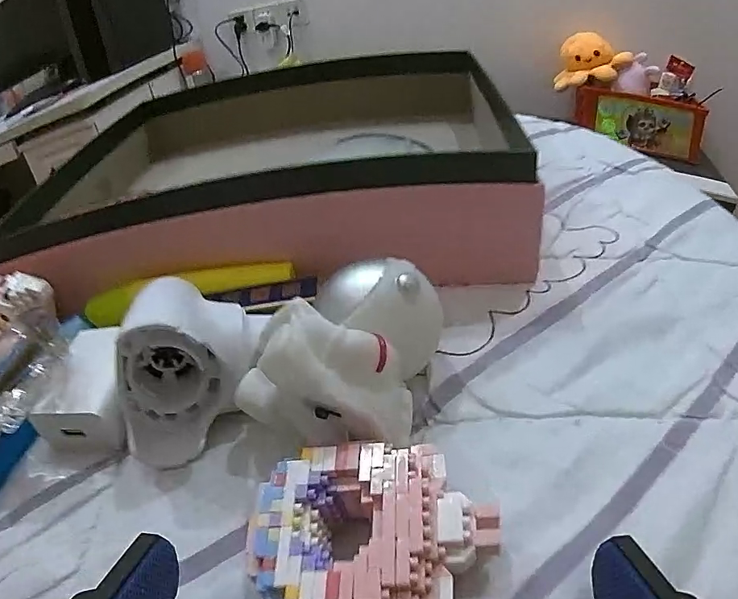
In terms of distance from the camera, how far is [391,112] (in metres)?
0.382

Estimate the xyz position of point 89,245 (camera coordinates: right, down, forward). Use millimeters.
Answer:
(-127, -30, 204)

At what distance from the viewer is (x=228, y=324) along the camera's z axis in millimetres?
155

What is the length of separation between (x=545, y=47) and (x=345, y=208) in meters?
1.283

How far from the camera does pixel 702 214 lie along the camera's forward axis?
241 mm

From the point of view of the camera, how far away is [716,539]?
0.102 meters

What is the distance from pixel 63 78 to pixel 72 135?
1.889 ft

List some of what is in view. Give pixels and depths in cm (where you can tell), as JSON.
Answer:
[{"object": "box", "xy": [312, 227], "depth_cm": 19.7}, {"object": "block donut", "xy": [368, 541]}]

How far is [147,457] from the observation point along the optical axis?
0.150 metres

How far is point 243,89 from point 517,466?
36.4cm

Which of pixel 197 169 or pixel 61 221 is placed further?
pixel 197 169

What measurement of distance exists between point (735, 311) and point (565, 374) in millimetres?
97

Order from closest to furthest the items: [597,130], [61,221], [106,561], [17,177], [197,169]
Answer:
1. [106,561]
2. [61,221]
3. [197,169]
4. [597,130]
5. [17,177]

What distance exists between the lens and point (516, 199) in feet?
0.600

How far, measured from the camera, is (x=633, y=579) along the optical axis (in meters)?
0.078

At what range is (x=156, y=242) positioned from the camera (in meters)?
0.202

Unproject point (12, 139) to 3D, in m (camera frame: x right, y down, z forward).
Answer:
(-0.963, -0.498, 1.064)

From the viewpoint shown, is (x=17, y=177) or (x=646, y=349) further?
(x=17, y=177)
